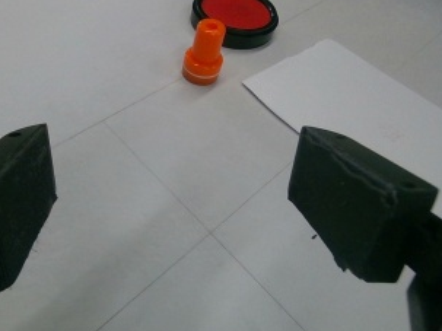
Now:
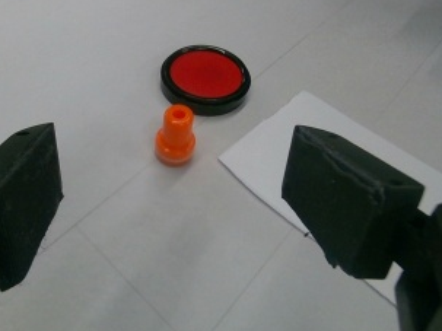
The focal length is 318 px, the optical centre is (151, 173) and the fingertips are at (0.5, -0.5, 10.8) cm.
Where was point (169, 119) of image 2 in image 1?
[202, 29]
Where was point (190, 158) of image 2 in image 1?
[216, 78]
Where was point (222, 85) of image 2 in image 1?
[249, 20]
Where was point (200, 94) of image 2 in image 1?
[229, 25]
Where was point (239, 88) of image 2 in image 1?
[267, 25]
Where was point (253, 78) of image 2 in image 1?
[280, 19]
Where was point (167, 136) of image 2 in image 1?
[196, 50]
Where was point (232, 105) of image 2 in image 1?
[259, 41]
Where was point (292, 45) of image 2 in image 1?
[319, 0]
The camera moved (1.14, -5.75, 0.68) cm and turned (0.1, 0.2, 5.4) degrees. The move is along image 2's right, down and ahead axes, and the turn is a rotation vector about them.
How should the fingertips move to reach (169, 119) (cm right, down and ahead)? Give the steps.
Match in image 1: (202, 29)
Lens distortion: small
With the camera's turn undone = (202, 29) rotated by (-0.1, -0.2, -5.4) degrees = (187, 26)
Parallax in y = 26 − 119 = -93 px
Pixels from centre = 26 − 173 = -147 px
Depth = (focal length × move down − pixels from centre × move ahead) ÷ parallax = (318 × (-5.75) − (-147) × 0.68) ÷ (-93) = (-1828.5 − (-99.96)) ÷ (-93) = -1728.54 ÷ (-93) = 18.6 cm
Right of the camera = (x − centre x) × depth ÷ focal length = (169 − 151) × 18.6 ÷ 318 = 1.1 cm
Down from the camera = (y − centre y) × depth ÷ focal length = (119 − 173) × 18.6 ÷ 318 = -3.2 cm
From the fingertips = (right, down, depth) − fingertips = (1.1, -3.2, 18.6) − (0.5, -0.5, 10.8) = (0.6, -2.7, 7.8) cm
Is that point where the fingertips would close? no
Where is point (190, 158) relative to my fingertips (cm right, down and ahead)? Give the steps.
Match in image 1: (216, 78)
Lens distortion: small
With the camera's turn undone = (216, 78) rotated by (-0.1, -0.2, -5.4) degrees = (206, 73)
Parallax in y = 73 − 158 = -85 px
Pixels from centre = 73 − 173 = -100 px
Depth = (focal length × move down − pixels from centre × move ahead) ÷ parallax = (318 × (-5.75) − (-100) × 0.68) ÷ (-85) = (-1828.5 − (-68)) ÷ (-85) = -1760.5 ÷ (-85) = 20.7 cm
Right of the camera = (x − centre x) × depth ÷ focal length = (190 − 151) × 20.7 ÷ 318 = 2.5 cm
Down from the camera = (y − centre y) × depth ÷ focal length = (158 − 173) × 20.7 ÷ 318 = -1.0 cm
From the fingertips = (right, down, depth) − fingertips = (2.5, -1.0, 20.7) − (0.5, -0.5, 10.8) = (2.0, -0.5, 9.9) cm
Is that point where the fingertips would close? no
